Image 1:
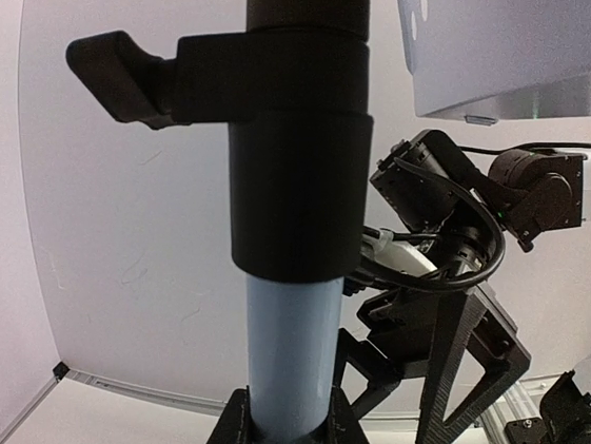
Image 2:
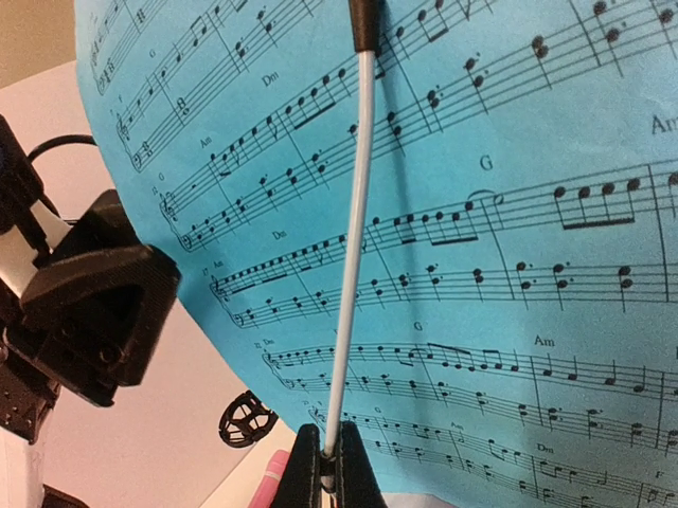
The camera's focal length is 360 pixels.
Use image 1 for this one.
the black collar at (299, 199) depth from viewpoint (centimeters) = 6
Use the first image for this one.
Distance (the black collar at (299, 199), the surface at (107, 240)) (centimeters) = 49
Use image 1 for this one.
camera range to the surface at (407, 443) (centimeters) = 43
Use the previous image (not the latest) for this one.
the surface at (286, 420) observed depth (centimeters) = 7
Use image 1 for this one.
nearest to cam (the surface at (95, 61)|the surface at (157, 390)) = surface at (95, 61)
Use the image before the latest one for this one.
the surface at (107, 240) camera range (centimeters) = 47
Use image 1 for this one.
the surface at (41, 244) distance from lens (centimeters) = 48
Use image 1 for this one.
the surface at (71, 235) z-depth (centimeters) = 47
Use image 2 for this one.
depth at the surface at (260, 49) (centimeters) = 9
